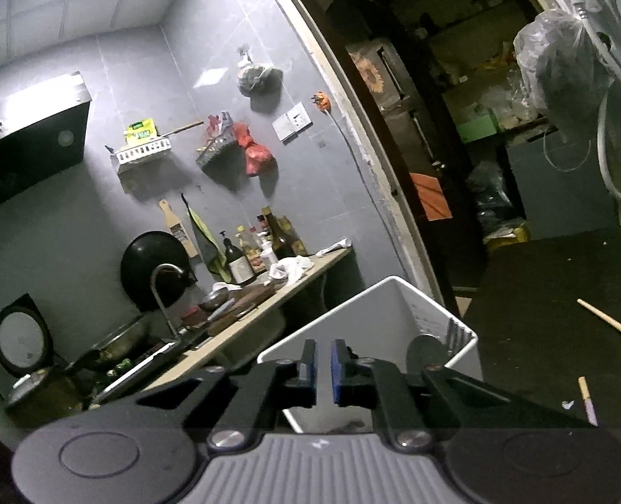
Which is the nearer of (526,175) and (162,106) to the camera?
(526,175)

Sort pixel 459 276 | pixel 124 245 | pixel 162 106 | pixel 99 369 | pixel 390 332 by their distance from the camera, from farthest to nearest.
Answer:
pixel 459 276 > pixel 162 106 > pixel 124 245 > pixel 99 369 > pixel 390 332

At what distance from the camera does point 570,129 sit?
0.469 m

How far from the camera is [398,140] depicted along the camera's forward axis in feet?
5.434

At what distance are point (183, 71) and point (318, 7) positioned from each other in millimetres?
784

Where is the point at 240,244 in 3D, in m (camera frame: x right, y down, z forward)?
(-0.319, -0.037, 1.417)

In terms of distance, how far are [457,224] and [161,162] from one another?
1527 mm

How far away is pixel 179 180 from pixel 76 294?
2.195ft

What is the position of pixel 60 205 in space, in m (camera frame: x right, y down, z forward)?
(-0.997, -0.202, 0.962)

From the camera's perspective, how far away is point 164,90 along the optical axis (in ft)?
4.254

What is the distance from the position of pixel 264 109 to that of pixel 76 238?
898 millimetres

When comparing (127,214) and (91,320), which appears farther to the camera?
(127,214)

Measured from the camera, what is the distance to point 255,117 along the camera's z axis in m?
1.187

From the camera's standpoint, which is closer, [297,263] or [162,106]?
[297,263]

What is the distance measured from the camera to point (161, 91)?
50.76 inches

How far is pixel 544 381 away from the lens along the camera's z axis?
0.233 m

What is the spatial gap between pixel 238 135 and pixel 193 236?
1.548ft

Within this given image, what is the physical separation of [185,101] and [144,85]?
0.233m

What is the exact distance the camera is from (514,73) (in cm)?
138.5

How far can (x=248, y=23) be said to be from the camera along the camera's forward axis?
98.6 cm

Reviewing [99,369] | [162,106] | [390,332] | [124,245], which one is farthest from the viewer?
[162,106]

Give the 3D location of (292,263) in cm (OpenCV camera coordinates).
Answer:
(-6.1, 4.0, 106.6)

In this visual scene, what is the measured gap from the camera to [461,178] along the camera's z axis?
155.8cm
